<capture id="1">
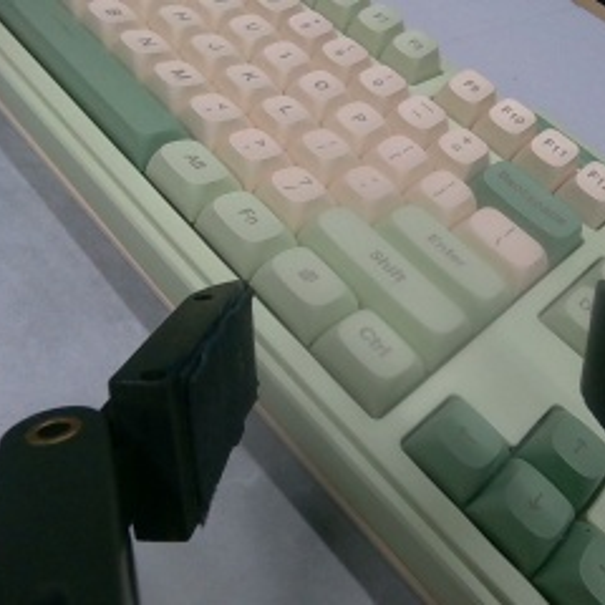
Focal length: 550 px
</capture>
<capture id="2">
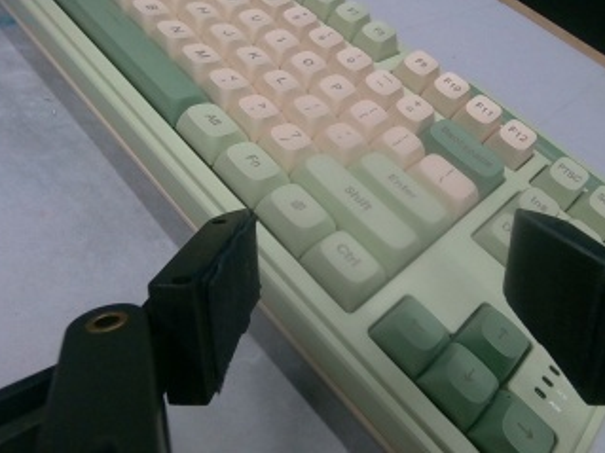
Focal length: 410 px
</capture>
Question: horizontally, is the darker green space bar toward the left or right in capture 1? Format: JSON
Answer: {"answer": "left"}

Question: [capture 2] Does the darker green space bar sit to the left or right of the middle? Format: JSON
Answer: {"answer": "left"}

